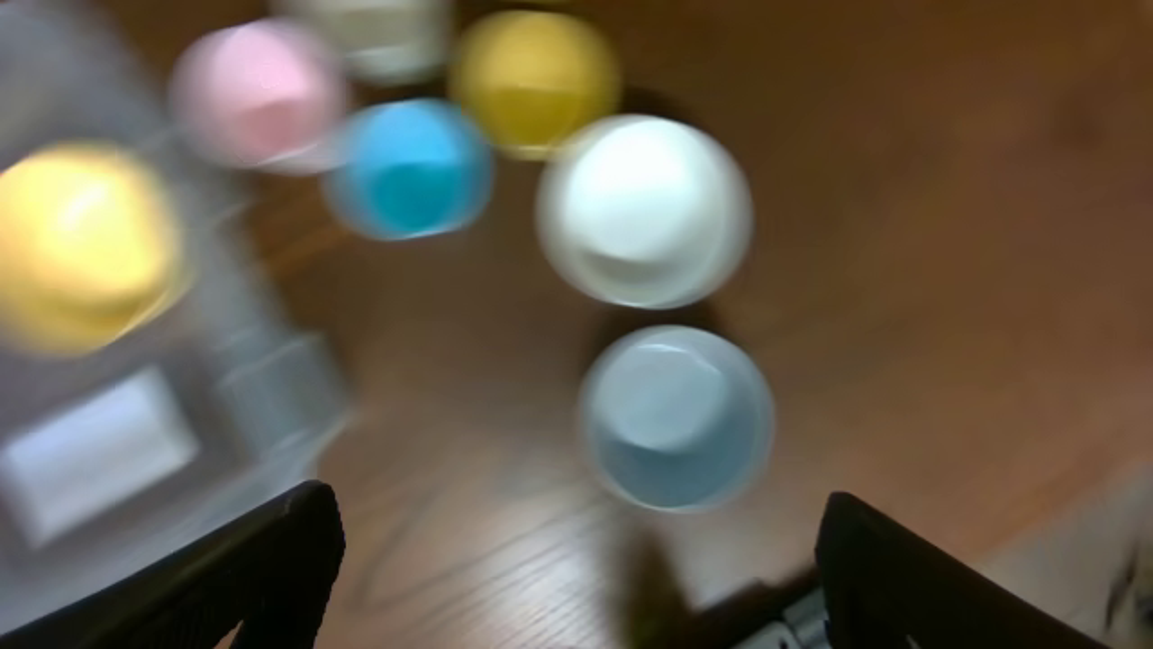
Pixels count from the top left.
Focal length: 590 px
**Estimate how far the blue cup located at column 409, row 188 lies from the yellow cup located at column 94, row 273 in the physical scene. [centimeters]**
22.4 cm

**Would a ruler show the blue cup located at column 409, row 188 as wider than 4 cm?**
Yes

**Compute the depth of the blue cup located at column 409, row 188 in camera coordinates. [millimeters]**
379 mm

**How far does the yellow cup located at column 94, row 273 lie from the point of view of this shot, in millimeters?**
391 mm

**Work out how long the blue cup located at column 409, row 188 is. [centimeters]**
11.6 cm

